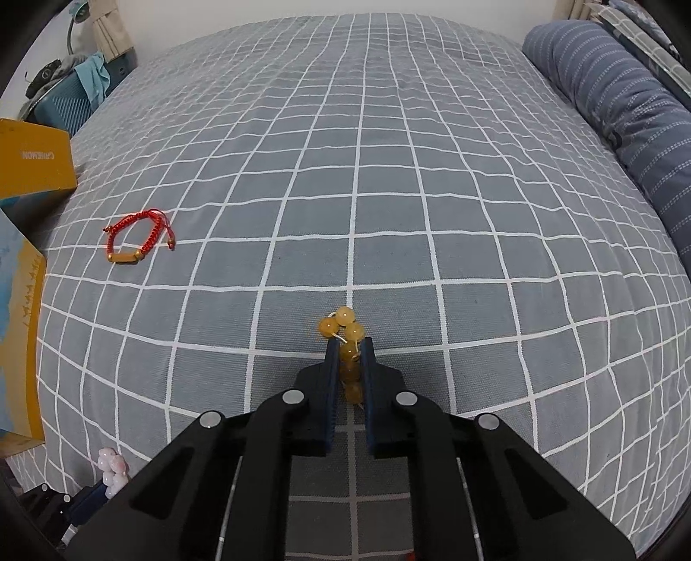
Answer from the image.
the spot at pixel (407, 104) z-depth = 28 centimeters
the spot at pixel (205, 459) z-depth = 5 centimeters
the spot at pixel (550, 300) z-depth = 14 centimeters
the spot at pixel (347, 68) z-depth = 35 centimeters
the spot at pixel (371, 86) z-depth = 31 centimeters
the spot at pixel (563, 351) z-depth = 12 centimeters
